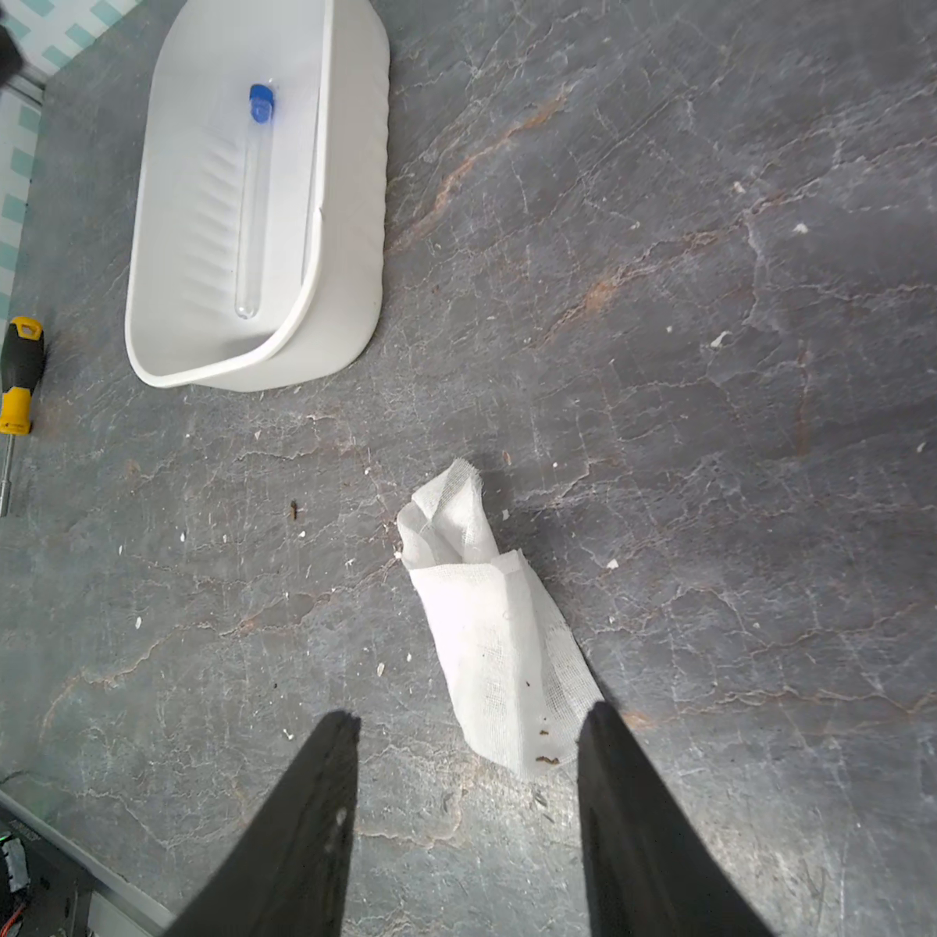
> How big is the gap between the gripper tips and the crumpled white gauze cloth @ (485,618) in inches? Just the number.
4.4
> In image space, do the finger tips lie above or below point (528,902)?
above
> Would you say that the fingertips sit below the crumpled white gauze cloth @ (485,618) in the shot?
yes
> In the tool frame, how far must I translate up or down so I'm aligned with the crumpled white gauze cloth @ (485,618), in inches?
down by 2.3
